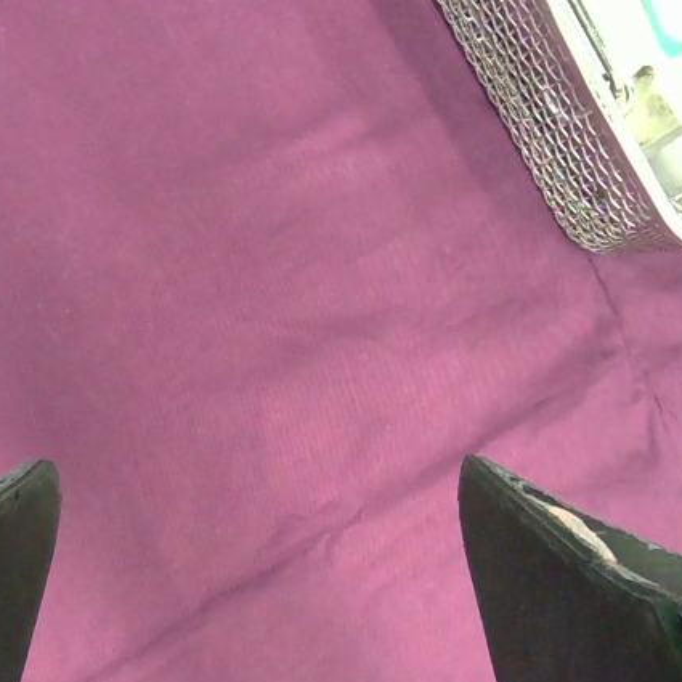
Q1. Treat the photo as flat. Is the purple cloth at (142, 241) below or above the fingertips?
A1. Above

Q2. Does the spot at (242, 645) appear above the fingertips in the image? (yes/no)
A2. No

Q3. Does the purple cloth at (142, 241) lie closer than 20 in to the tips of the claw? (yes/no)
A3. Yes

